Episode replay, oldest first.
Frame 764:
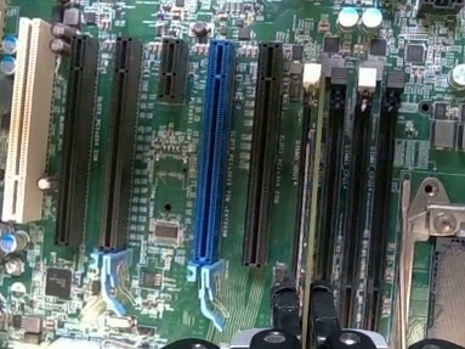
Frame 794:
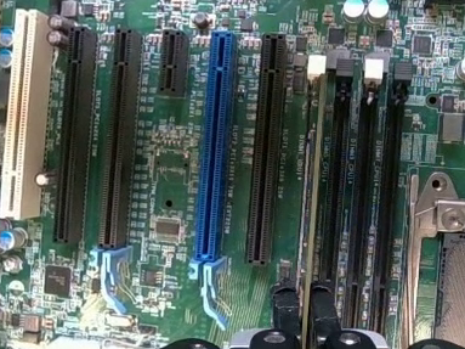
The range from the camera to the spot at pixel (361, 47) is 7 inches.
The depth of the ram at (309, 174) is 7 inches.
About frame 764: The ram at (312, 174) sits 8 inches from the camera.
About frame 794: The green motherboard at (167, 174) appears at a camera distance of 8 inches.
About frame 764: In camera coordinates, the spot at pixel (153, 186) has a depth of 8 inches.
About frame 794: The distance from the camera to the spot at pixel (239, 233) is 8 inches.
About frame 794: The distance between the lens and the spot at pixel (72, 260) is 8 inches.
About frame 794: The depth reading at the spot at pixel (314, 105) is 7 inches.
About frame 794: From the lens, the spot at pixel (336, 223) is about 7 inches away.
